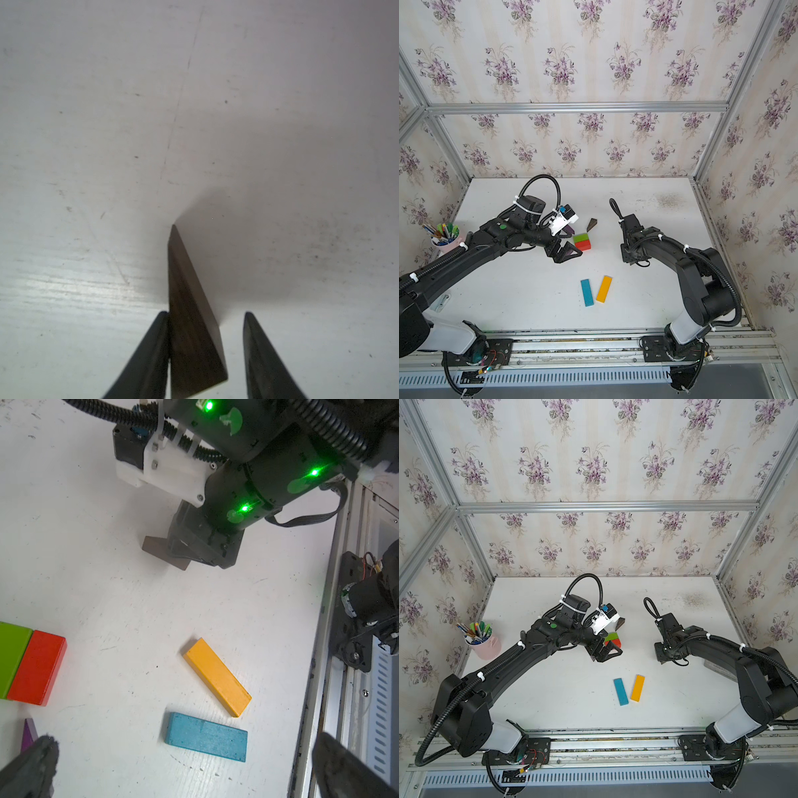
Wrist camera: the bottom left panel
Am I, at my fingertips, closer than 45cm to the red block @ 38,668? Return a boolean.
true

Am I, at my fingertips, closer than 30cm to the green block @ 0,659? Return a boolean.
true

